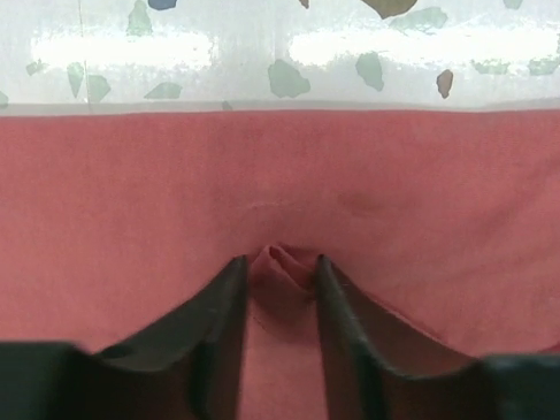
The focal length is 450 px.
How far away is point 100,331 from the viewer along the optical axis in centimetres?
17.6

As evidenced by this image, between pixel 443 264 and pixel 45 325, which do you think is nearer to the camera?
pixel 443 264

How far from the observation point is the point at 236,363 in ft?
0.36

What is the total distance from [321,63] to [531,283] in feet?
0.33

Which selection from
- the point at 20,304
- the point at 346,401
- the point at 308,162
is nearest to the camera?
the point at 346,401

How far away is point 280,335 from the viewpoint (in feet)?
0.54

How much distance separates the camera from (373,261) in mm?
152

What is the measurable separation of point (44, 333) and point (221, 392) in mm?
128

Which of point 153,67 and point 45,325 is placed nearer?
point 153,67

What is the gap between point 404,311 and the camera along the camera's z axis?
156mm

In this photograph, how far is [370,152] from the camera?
0.14 meters

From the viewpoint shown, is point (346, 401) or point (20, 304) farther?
point (20, 304)

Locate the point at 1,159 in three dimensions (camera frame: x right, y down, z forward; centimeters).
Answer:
(-9.9, -1.8, 16.1)

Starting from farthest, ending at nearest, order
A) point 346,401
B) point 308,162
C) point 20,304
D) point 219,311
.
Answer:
point 20,304 → point 308,162 → point 219,311 → point 346,401

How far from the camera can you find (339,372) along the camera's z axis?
0.279 ft

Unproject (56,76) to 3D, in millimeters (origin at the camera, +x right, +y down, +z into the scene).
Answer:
(-80, -48, 163)

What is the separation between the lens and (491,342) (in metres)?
0.15

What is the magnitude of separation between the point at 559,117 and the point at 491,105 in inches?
0.78

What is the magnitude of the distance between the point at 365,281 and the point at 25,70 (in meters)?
0.14

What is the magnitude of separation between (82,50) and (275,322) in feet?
0.39

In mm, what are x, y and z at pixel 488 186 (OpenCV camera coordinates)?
(66, -7, 141)

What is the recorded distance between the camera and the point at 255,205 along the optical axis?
15.2 centimetres

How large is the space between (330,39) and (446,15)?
3.7cm
